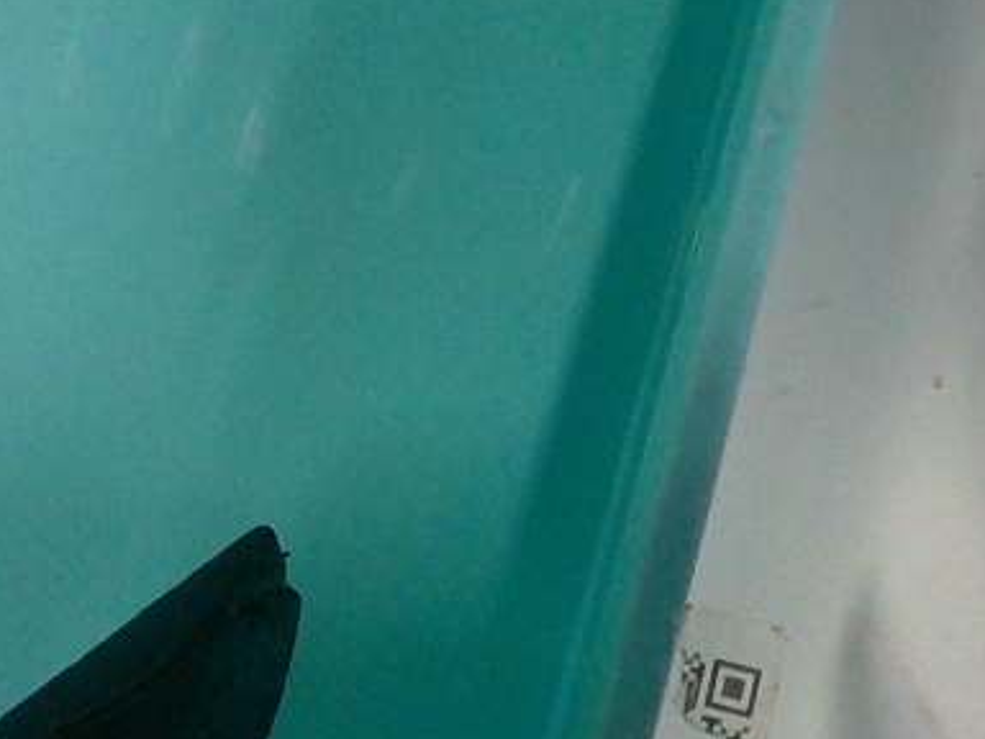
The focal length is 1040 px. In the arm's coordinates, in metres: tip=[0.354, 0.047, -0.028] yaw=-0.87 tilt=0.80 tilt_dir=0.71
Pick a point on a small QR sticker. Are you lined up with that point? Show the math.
Small QR sticker: at (727, 681)
Going straight down, the gripper lands at: (683, 589)
Gap right in the picture ≈ 0.007 m
Gap up in the picture ≈ -0.014 m
Picture right, in the arm's axes = (cos(yaw), sin(yaw)) = (cos(-0.87), sin(-0.87)) = (0.645, -0.764)
Picture up, in the arm's axes = (-sin(yaw), cos(yaw)) = (0.764, 0.645)
Move = gap right × picture right + gap up × picture up = 0.007 × (0.645, -0.764) + (-0.014) × (0.764, 0.645) = (-0.006, -0.014) m
Target = tip + move = (0.354, 0.047) + (-0.006, -0.014) = (0.348, 0.033) m
Distance to move = √((-0.006)² + (-0.014)²) = 0.015 m
Lined up (within 0.02 m)? 0.015 < 0.02, so yes
